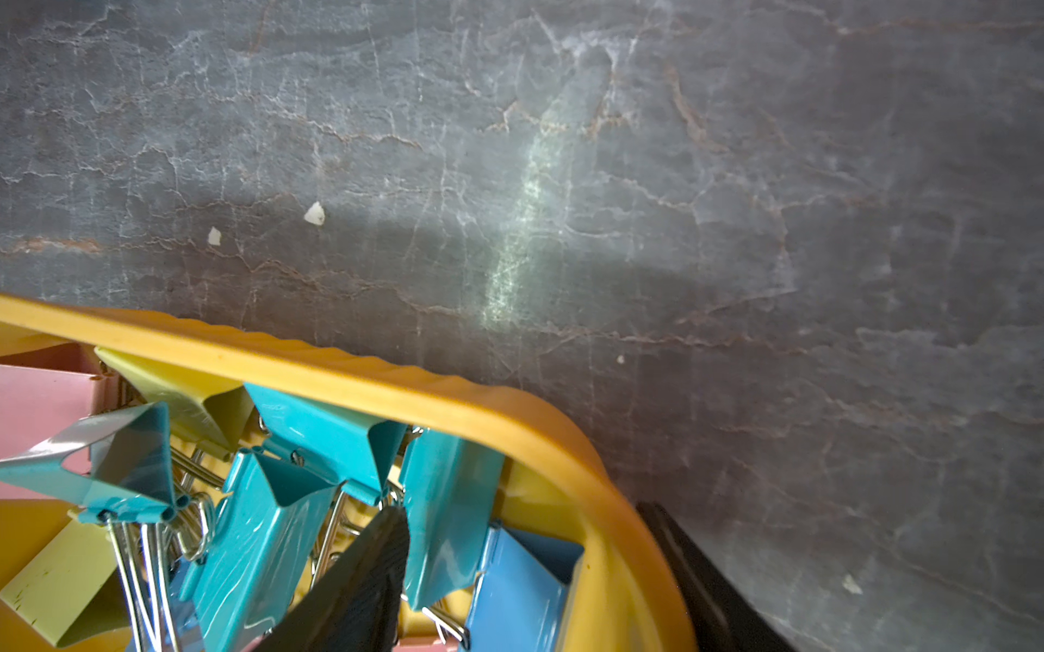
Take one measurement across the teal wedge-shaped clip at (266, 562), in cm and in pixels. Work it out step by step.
Real size ≈ 2.9 cm
Edges: (213, 540), (300, 577)
Apparent size = √((300 − 213)² + (577 − 540)²) = 95 px
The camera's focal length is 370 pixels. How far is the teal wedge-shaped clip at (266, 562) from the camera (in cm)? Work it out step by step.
Distance = focal length × real size / apparent size = 370 × 2.9 / 95 = 11.3 cm
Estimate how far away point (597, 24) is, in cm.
12.6
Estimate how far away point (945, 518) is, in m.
0.112
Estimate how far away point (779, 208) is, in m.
0.118
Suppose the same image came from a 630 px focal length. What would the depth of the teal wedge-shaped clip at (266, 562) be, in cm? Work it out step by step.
Distance = focal length × real size / apparent size = 630 × 2.9 / 95 = 19.2 cm
